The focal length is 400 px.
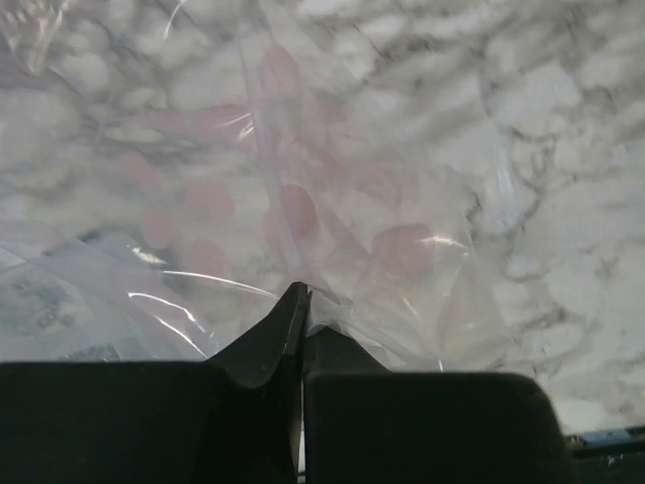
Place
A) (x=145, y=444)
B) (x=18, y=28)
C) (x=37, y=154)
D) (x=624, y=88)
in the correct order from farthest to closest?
(x=37, y=154) → (x=18, y=28) → (x=624, y=88) → (x=145, y=444)

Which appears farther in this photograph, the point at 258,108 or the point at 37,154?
the point at 37,154

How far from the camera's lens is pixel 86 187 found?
280 mm

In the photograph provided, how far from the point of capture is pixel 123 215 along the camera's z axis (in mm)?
284

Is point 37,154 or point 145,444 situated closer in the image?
point 145,444

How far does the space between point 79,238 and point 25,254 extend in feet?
0.166

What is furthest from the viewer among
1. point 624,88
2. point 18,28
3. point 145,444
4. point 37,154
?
point 37,154

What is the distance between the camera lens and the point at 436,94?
0.750ft

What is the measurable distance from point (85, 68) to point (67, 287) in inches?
6.47

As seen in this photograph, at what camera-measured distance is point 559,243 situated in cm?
25.3

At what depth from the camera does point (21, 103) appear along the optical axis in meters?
0.262

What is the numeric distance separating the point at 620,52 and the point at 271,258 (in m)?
0.233

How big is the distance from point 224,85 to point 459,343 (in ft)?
0.770

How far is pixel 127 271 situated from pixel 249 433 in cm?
28.5

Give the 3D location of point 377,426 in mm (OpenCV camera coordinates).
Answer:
(4, 14, 30)

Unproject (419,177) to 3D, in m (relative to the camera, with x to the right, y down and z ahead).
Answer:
(0.059, -0.039, 0.248)

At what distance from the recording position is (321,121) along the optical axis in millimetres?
243

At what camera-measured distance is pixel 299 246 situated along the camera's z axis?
276 millimetres

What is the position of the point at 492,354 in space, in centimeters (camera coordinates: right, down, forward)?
(12.4, 8.2, 29.1)

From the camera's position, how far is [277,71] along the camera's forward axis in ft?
0.770

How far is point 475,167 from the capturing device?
241mm

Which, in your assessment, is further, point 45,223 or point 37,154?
point 45,223

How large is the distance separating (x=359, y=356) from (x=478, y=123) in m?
0.192
